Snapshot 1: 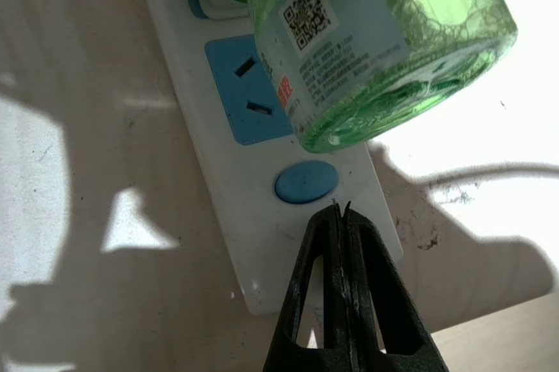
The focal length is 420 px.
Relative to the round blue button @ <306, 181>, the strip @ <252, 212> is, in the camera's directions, 1.9 cm to the left, 1.1 cm down and 0.6 cm back.
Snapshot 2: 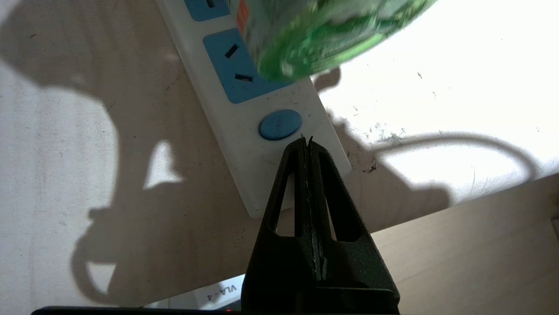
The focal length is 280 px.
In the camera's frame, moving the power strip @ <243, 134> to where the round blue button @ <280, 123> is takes 1.8 cm to the right, 0.6 cm up and 0.7 cm forward.
